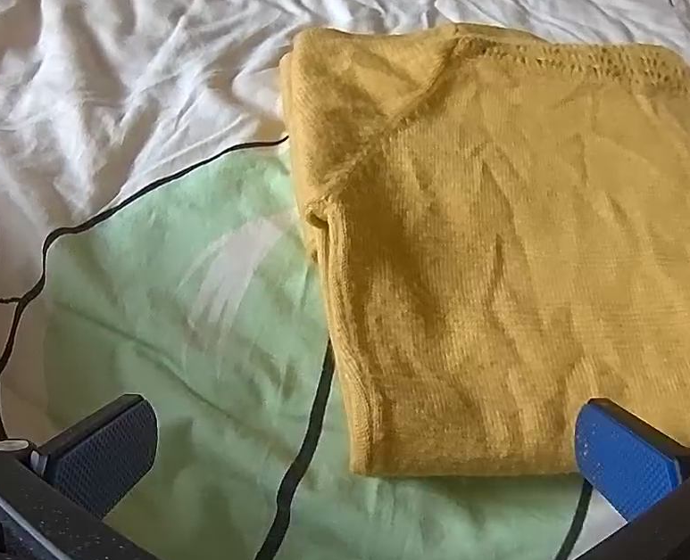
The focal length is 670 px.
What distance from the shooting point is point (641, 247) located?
23.9cm

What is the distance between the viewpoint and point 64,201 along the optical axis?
28.7 cm

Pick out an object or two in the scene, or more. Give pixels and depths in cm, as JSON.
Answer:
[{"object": "bed", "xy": [109, 14], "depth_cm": 38.2}]

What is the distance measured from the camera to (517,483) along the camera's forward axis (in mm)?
212

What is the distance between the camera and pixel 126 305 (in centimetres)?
25.6

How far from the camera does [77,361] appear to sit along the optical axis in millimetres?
242

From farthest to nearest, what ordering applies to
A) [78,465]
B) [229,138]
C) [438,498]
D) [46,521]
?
[229,138] > [438,498] > [78,465] > [46,521]

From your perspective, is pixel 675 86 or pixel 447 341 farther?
pixel 675 86

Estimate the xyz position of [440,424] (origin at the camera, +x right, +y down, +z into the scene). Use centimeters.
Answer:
(3.0, 4.6, 20.8)

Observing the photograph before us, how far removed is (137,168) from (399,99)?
0.13m

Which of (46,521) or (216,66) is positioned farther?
(216,66)

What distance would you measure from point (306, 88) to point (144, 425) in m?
0.21

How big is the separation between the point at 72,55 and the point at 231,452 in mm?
257

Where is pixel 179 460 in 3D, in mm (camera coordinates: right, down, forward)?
(-57, 63, 220)

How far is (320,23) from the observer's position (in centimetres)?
38.2

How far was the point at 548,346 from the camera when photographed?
224mm

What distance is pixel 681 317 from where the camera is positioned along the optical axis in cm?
22.2

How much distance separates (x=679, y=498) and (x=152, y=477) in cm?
18.1
